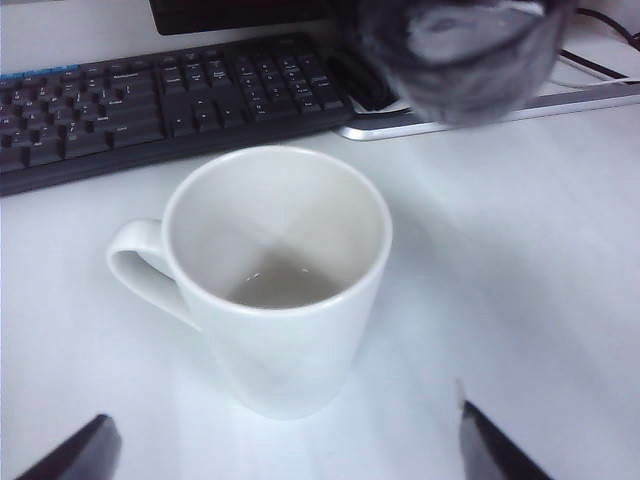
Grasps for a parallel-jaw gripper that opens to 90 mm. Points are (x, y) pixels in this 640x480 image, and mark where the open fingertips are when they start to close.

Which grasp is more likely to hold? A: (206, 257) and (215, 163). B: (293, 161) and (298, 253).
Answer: B

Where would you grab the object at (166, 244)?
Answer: [[184, 341], [394, 258]]

